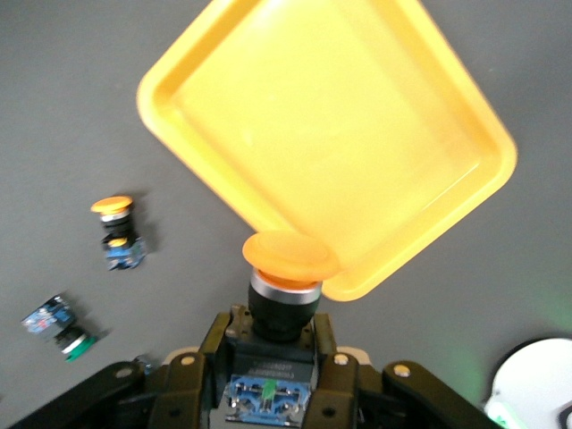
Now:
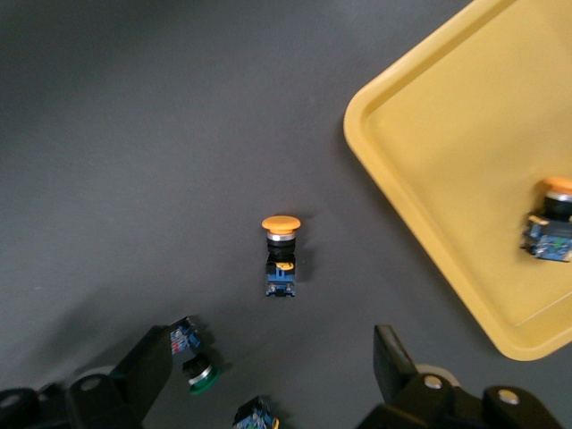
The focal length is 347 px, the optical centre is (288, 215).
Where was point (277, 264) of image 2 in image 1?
[110, 242]
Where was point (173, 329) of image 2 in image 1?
[37, 309]
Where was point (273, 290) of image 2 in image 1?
[114, 264]
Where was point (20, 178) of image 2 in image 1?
out of view
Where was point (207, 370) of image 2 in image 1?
[80, 339]
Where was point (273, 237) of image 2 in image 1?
[103, 218]
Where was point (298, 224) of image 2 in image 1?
[126, 203]
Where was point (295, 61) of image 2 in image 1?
[93, 49]
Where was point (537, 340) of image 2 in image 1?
[359, 282]
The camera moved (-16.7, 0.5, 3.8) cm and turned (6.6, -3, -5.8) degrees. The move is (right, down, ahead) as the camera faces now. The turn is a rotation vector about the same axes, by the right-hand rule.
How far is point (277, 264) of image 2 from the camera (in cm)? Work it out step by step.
Same point in image 1: (110, 242)
Lens distortion: small
With the camera's turn undone = (110, 242) rotated by (-6.6, 3, 5.8) degrees = (127, 264)
Parallax in x = 127 - 277 = -150 px
Pixels from centre = 127 - 288 = -161 px
Depth = (focal length · move right - pixels from centre · move ahead) / parallax = (347 · (-16.7) - (-161) · 3.8) / (-150) = (-5794.9 - (-611.8)) / (-150) = -5183.1 / (-150) = 34.6 cm
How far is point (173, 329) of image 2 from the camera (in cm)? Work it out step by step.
Same point in image 1: (37, 309)
Lens distortion: small
With the camera's turn undone = (37, 309) rotated by (-6.6, 3, 5.8) degrees = (46, 324)
Parallax in x = 46 - 173 = -127 px
Pixels from centre = 46 - 288 = -242 px
Depth = (focal length · move right - pixels from centre · move ahead) / parallax = (347 · (-16.7) - (-242) · 3.8) / (-127) = (-5794.9 - (-919.6)) / (-127) = -4875.3 / (-127) = 38.4 cm
